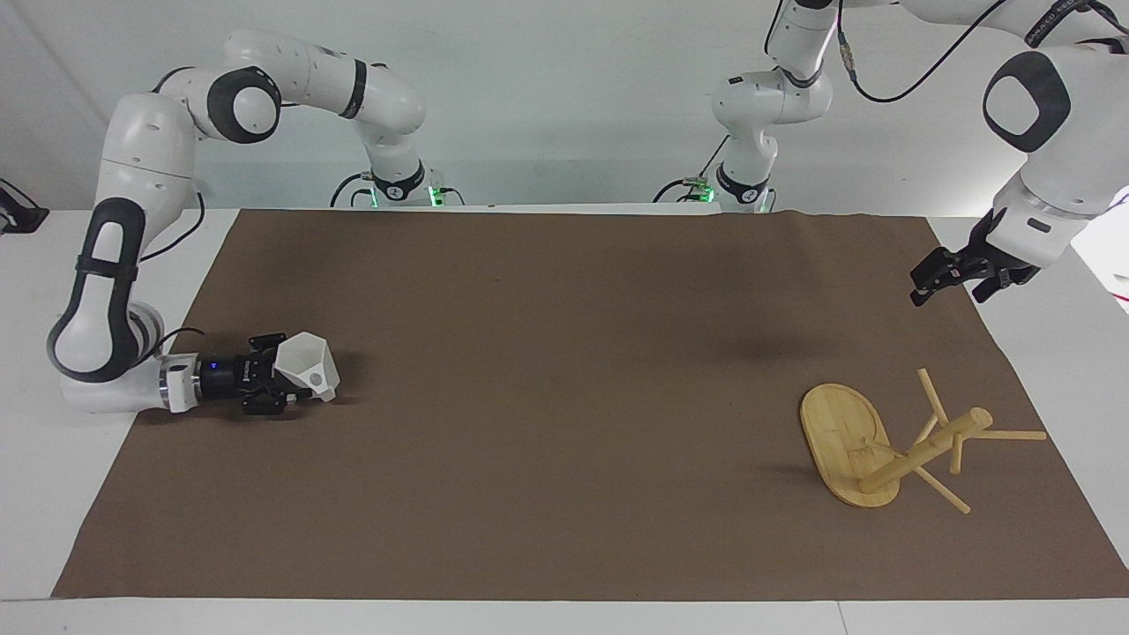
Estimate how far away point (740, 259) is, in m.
1.166
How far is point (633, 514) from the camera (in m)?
0.856
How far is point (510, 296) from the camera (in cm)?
110.3
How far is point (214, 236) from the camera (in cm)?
117.8
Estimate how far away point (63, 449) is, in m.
0.897
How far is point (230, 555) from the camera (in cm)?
80.9
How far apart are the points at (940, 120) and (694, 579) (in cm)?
179.0
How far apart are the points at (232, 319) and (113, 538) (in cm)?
40.7
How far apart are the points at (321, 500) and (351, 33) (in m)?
1.273
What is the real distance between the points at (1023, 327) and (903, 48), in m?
0.963
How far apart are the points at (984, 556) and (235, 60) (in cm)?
139.6
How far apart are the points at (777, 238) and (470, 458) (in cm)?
80.9
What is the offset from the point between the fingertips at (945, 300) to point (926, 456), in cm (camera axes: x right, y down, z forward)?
-4.8, 21.1, -3.1
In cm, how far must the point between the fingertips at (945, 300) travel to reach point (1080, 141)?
28.2
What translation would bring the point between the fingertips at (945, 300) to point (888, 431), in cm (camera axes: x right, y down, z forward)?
2.4, 22.1, 17.4
